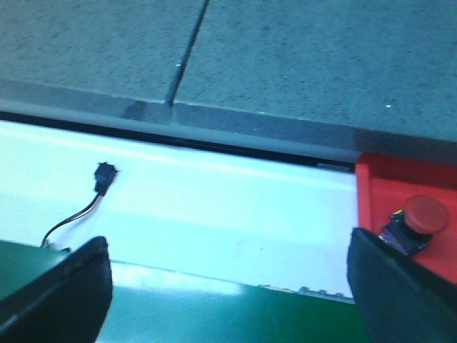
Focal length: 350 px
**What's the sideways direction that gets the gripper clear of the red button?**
left

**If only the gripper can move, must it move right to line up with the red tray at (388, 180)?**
Yes.

